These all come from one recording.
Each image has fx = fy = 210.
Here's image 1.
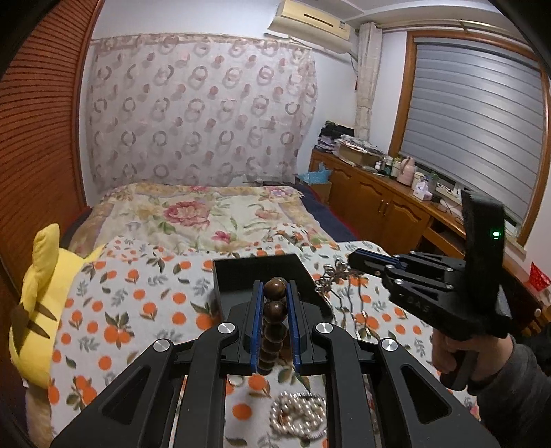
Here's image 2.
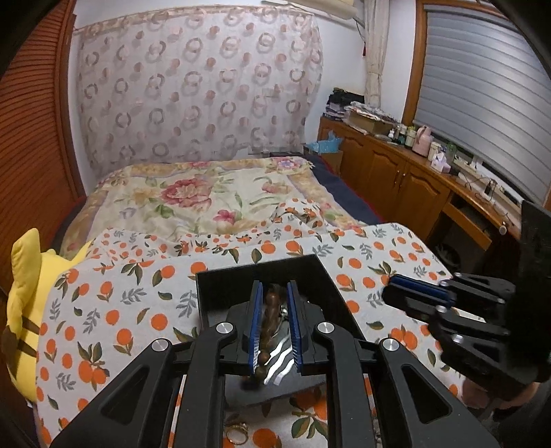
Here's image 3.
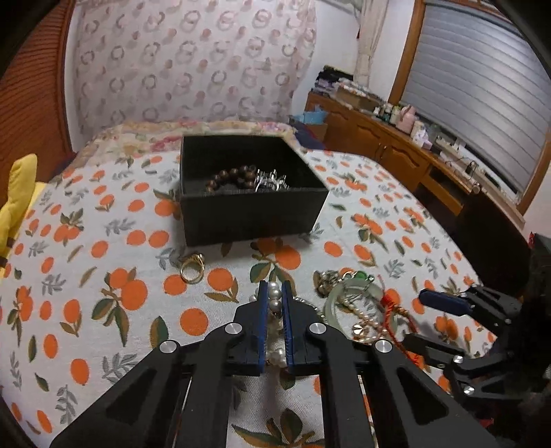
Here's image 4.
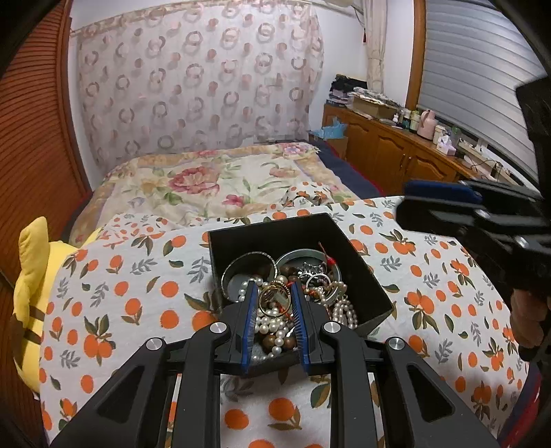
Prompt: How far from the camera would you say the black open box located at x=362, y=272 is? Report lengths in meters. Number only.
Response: 0.18

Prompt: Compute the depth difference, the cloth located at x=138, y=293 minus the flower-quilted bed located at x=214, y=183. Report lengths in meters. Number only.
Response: -0.74

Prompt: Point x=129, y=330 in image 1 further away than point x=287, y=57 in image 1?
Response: No.

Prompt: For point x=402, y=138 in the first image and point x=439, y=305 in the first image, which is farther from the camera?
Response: point x=402, y=138 in the first image

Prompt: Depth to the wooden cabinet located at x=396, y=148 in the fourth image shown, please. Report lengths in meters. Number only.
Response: 1.27

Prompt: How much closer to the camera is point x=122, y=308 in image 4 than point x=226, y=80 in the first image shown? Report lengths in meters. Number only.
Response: 1.36

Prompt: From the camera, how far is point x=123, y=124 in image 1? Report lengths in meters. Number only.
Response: 1.36

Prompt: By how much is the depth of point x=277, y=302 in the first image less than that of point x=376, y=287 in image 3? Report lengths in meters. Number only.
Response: 0.06

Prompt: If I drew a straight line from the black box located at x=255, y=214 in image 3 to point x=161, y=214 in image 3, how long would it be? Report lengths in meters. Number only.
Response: 0.11

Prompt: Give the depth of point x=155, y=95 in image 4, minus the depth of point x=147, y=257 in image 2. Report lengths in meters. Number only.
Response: 0.81

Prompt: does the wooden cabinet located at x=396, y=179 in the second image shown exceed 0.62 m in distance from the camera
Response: Yes.

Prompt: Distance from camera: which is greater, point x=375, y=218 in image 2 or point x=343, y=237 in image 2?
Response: point x=375, y=218 in image 2

